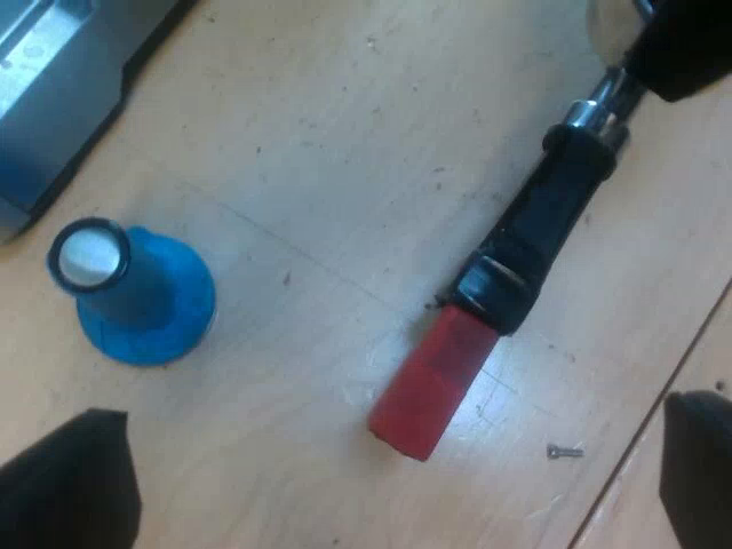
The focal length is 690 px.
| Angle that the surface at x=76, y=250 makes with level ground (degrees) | 0 |
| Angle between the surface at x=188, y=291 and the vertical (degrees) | 47 |
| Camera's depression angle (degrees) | 77 |
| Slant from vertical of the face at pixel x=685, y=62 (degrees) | 7 |
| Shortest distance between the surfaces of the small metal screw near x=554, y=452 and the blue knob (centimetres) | 13.7 |
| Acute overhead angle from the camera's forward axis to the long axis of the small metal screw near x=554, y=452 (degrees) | 85 |
